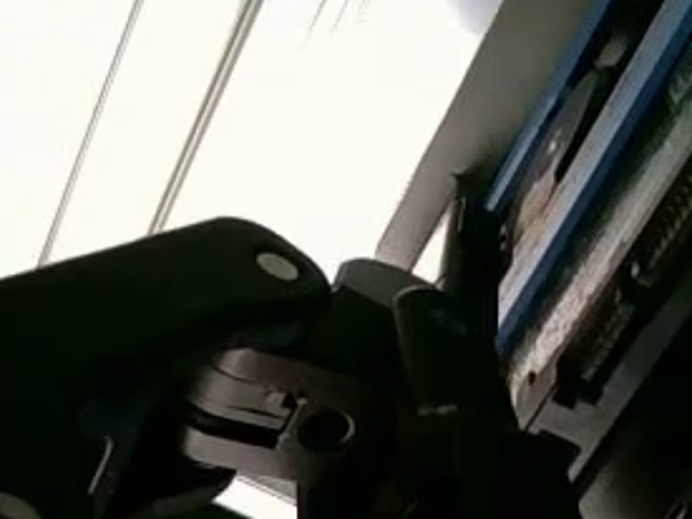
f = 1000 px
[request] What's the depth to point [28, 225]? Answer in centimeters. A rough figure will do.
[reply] Approx. 29 centimeters
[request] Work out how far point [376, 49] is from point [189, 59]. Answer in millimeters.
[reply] Approx. 47 millimeters
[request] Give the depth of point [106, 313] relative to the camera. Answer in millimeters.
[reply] Approx. 95 millimeters
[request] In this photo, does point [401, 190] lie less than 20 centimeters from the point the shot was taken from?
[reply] No
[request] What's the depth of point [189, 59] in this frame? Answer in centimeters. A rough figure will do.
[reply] Approx. 26 centimeters
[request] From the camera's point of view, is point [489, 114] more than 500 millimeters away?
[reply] No
